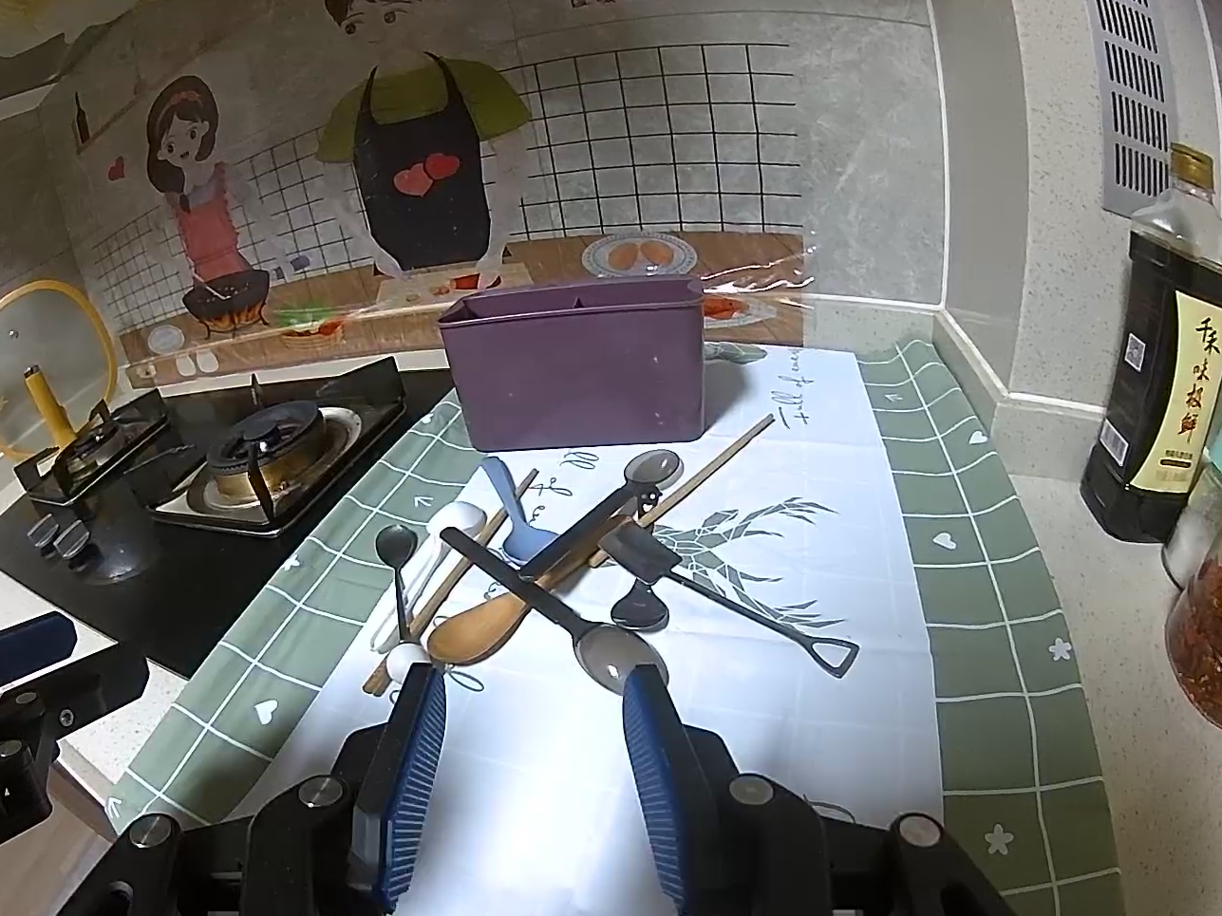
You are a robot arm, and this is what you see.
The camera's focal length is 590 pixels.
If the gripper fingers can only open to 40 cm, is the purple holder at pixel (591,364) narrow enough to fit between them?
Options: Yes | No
Yes
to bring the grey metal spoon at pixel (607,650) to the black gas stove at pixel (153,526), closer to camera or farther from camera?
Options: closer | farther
farther
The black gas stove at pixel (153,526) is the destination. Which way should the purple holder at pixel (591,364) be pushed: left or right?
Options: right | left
left
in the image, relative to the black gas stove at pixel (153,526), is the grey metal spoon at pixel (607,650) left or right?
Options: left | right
right
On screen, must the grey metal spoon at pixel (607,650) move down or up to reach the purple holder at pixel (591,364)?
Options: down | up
up
